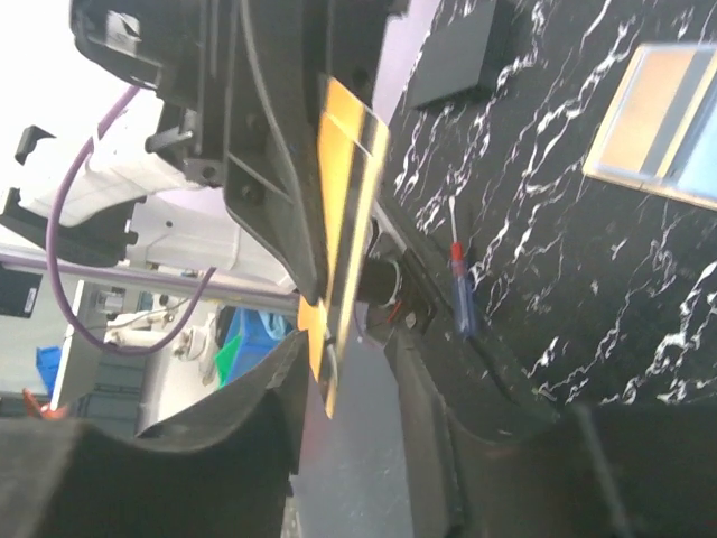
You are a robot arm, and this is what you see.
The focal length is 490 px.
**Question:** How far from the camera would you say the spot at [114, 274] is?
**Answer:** About 0.74 metres.

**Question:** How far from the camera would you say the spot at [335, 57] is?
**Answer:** About 0.17 metres.

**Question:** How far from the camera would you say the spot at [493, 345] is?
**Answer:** About 0.47 metres.

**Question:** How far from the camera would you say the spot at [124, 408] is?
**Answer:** About 2.54 metres.

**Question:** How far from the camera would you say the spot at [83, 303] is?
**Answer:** About 1.00 metres.

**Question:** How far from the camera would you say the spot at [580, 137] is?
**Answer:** About 0.42 metres.

